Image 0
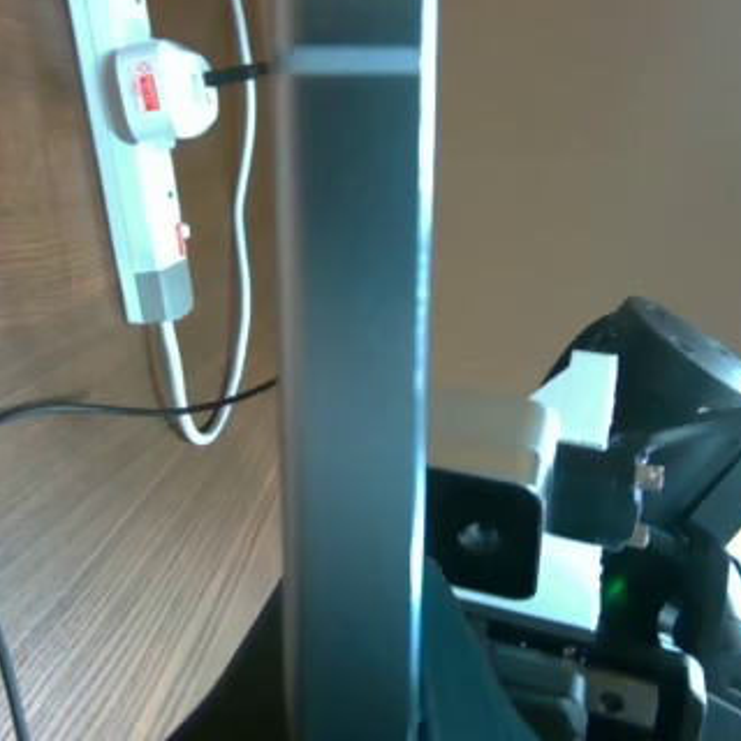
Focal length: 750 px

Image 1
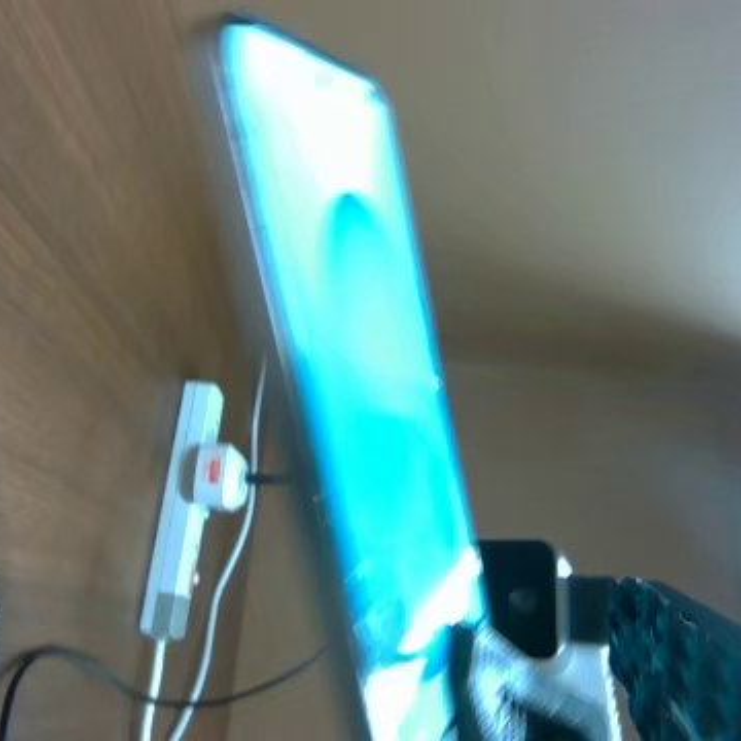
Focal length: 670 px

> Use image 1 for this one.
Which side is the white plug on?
Left
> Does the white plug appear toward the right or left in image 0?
Left
